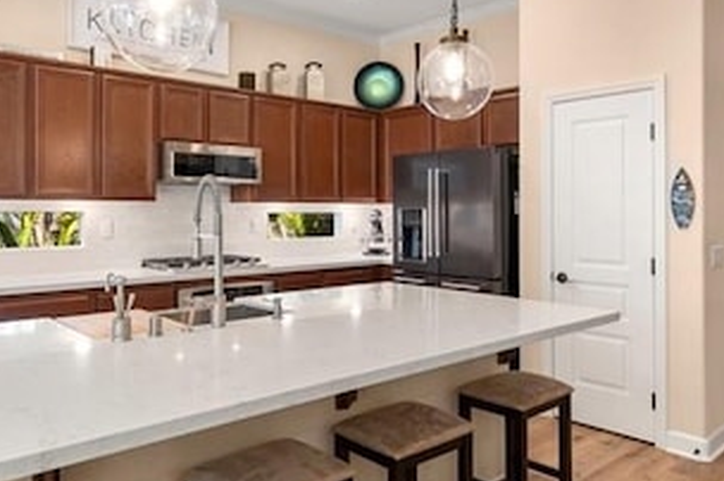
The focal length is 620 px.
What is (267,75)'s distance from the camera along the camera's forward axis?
5146 millimetres

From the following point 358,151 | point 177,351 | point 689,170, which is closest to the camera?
point 177,351

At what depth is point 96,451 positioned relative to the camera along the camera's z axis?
46.8 inches

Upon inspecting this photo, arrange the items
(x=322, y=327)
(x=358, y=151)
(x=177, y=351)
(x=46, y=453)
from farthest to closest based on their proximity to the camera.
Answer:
(x=358, y=151) > (x=322, y=327) > (x=177, y=351) > (x=46, y=453)

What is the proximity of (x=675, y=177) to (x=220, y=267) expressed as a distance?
260cm

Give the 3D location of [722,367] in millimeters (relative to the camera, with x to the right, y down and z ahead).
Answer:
(2015, 708, 3686)

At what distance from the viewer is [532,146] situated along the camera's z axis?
164 inches

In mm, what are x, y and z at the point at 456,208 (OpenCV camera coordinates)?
(663, -242, 4550)

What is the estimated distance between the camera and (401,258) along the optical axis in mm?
5021

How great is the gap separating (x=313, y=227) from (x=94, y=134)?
2300mm

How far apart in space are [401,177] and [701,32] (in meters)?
2.28

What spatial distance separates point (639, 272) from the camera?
372 centimetres

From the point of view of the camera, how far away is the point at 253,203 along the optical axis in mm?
5121

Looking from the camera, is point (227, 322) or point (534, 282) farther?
point (534, 282)

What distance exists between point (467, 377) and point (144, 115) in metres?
2.83

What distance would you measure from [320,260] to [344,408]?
3019 mm

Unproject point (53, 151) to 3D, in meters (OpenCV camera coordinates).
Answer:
(-1.94, -0.56, 3.75)

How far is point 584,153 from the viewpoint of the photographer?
392 cm

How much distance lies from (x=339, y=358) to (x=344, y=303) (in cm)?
98

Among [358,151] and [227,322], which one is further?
[358,151]

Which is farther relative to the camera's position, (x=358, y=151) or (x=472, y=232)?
(x=358, y=151)

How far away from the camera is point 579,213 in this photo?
156 inches

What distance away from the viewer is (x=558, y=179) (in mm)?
4052
